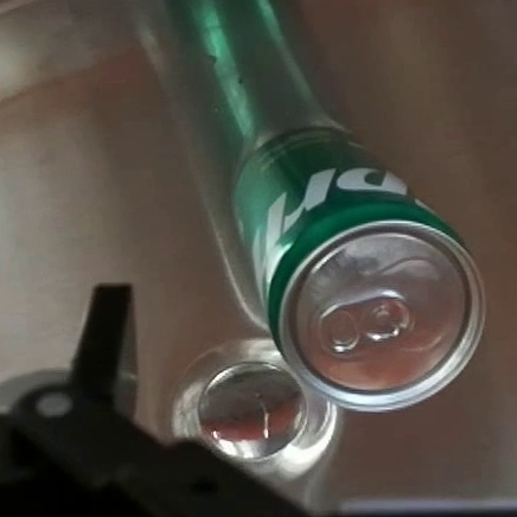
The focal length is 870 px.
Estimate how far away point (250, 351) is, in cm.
32.7
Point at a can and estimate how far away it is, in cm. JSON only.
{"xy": [368, 280], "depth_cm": 22.1}
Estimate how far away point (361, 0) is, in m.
0.29
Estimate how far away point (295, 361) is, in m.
0.23
